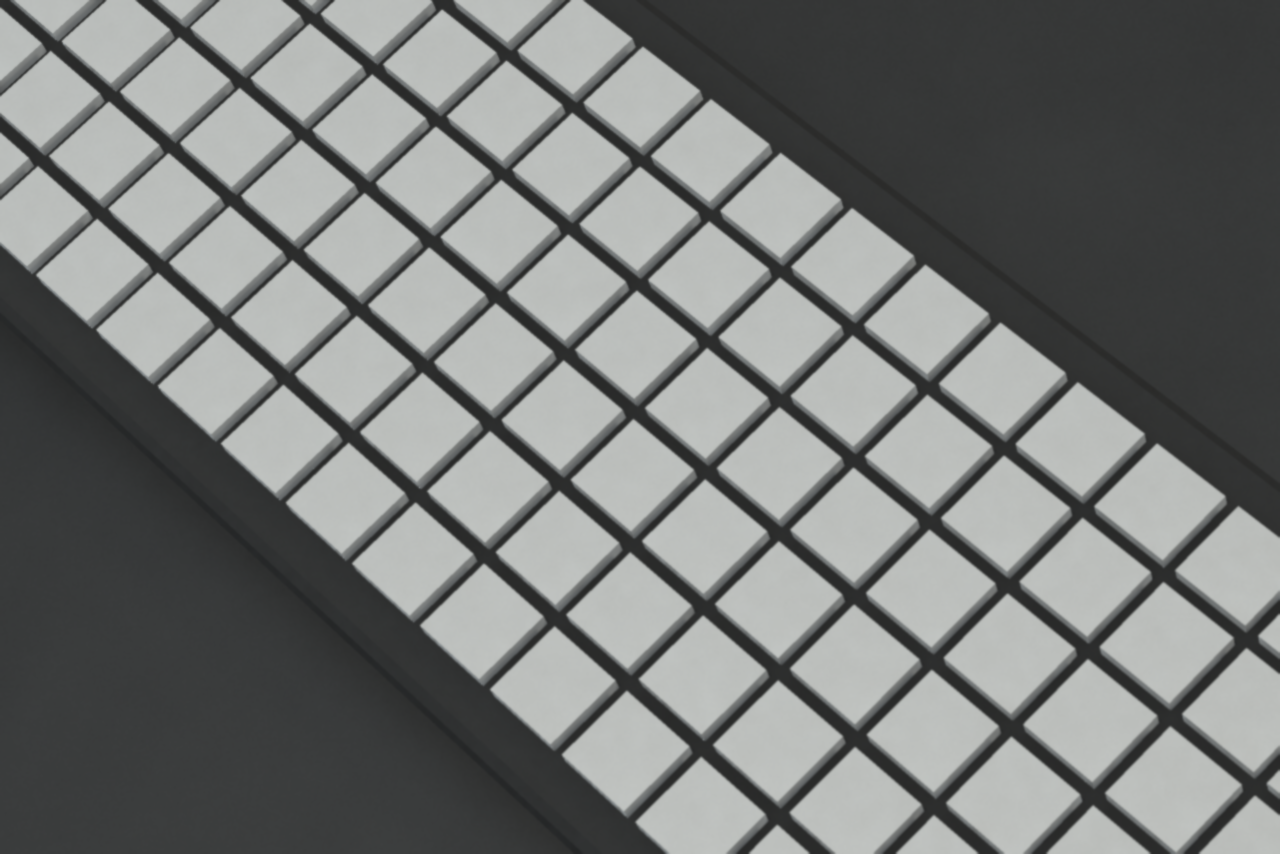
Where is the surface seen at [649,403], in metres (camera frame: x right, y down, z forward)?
(0.002, -0.004, 0.700)

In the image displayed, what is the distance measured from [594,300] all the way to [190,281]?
0.263ft

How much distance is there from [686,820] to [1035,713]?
6.2 centimetres

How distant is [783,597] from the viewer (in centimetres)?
67.3

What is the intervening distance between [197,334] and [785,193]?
0.115m

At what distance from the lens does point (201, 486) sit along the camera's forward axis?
71.3 centimetres

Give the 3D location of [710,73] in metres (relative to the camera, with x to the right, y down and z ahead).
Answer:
(0.013, -0.067, 0.731)

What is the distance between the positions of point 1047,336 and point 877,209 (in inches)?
1.68

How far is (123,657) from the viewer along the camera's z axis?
2.348 feet

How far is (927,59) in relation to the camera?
739 millimetres

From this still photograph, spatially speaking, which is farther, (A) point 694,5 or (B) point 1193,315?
(A) point 694,5

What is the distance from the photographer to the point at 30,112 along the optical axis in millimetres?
758

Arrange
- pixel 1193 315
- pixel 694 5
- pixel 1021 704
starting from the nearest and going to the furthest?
1. pixel 1021 704
2. pixel 1193 315
3. pixel 694 5

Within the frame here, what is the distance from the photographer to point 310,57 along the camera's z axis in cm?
74.9

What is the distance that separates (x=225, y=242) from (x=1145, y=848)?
0.708 ft

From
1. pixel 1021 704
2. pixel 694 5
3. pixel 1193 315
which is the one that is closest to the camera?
pixel 1021 704

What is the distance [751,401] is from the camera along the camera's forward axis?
2.272ft

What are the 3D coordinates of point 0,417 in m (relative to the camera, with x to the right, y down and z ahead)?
(-0.124, -0.002, 0.746)

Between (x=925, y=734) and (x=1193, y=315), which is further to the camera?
(x=1193, y=315)

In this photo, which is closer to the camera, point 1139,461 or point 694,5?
point 1139,461

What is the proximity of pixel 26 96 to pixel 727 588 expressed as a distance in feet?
0.606

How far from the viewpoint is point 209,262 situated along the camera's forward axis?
0.732 metres

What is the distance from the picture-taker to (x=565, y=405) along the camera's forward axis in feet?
2.298
